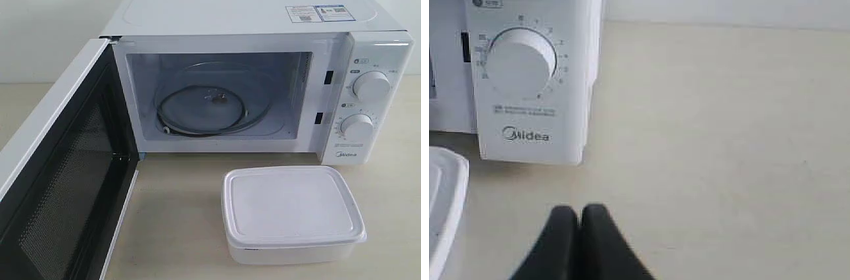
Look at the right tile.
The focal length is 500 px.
Estimate the camera's range to the dials located at column 519, row 61. (Unit: cm) Number only. -> 32.5
Does the ray from the fingers go within 1.9 centimeters of the dials located at column 519, row 61? Write 1 for yes and 0 for no. -> 0
